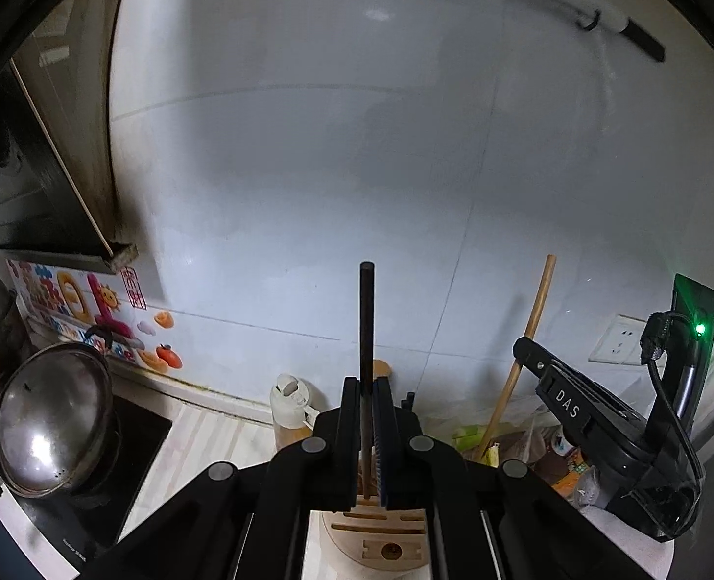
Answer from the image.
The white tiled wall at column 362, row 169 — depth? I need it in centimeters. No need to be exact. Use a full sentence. From the viewpoint of this photo, the white tiled wall at column 362, row 169 is 26 cm away.
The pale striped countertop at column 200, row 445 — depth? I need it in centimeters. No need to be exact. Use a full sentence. From the viewpoint of this photo, the pale striped countertop at column 200, row 445 is 43 cm away.
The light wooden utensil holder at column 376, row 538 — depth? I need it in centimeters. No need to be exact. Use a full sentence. From the viewpoint of this photo, the light wooden utensil holder at column 376, row 538 is 20 cm away.
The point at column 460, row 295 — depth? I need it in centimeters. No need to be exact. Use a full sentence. From the viewpoint of this photo, the point at column 460, row 295 is 32 cm away.
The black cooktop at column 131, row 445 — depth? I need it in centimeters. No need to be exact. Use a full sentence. From the viewpoint of this photo, the black cooktop at column 131, row 445 is 38 cm away.
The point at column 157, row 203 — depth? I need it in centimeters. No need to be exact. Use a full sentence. From the viewpoint of this photo, the point at column 157, row 203 is 30 cm away.
